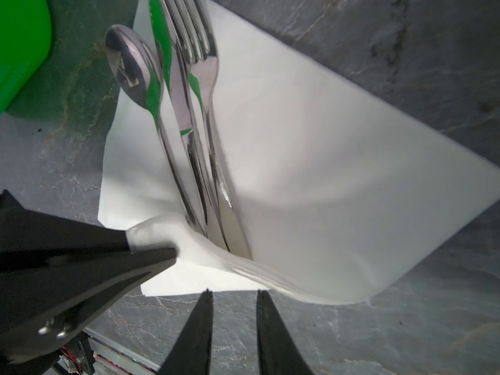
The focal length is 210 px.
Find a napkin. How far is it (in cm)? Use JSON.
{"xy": [355, 188], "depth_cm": 10.1}
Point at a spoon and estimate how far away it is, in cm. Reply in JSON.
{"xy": [137, 71], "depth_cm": 13.1}
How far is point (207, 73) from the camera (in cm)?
12.0
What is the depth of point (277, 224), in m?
0.124
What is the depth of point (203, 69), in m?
0.121
